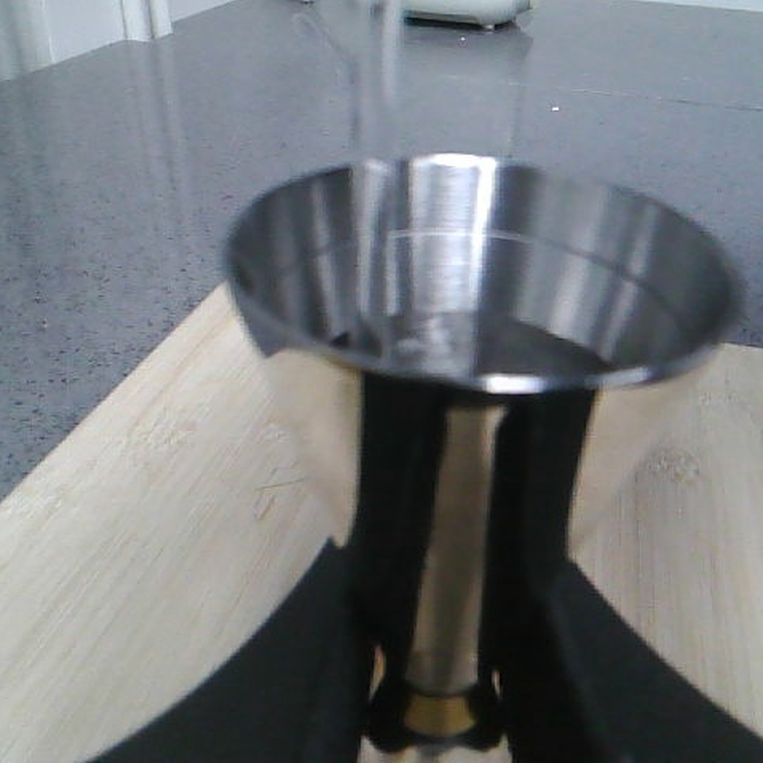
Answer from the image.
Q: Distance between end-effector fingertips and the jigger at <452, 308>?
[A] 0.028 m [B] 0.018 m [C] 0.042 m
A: C
